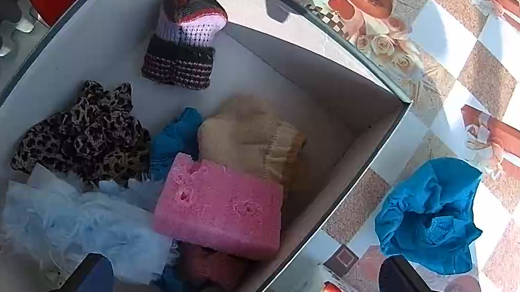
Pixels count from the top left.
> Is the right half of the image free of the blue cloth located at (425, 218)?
no
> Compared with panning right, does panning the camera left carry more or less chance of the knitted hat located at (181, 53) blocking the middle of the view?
more
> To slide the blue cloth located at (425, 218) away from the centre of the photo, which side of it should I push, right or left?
left
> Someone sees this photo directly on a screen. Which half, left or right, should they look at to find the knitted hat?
left
